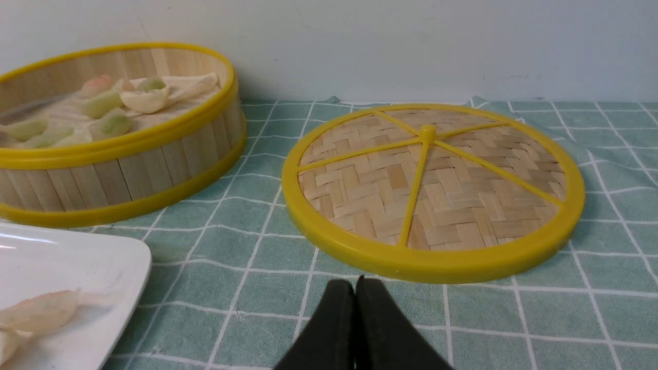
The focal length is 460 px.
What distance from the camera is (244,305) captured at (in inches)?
11.56

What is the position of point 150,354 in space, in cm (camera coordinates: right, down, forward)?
(-10.2, 9.4, 26.7)

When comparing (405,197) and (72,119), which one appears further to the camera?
(72,119)

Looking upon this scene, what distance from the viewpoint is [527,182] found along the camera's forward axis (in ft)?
1.156

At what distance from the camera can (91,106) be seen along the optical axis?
18.05 inches

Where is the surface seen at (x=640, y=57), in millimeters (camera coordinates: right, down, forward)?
(331, -141, 496)

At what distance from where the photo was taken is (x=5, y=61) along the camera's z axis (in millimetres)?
565

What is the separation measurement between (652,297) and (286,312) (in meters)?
0.224

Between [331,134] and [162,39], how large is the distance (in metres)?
0.247

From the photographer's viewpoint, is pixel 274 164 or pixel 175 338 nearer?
pixel 175 338

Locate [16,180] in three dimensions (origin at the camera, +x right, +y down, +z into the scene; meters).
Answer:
(-0.226, -0.007, 0.339)

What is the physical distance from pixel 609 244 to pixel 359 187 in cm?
17.8

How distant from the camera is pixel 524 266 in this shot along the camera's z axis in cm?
30.0

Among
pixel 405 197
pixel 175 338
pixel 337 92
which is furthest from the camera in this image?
pixel 337 92

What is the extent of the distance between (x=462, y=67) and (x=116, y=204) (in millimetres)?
382

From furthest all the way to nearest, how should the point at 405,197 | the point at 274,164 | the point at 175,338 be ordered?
the point at 274,164
the point at 405,197
the point at 175,338

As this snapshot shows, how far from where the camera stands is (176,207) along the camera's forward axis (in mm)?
380

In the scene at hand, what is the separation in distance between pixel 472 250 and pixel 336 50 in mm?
309

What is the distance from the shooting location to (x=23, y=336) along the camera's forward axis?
27.4 cm

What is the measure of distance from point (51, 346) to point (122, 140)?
148 mm

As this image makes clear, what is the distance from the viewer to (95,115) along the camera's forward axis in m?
0.462

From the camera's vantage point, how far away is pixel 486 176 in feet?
1.198
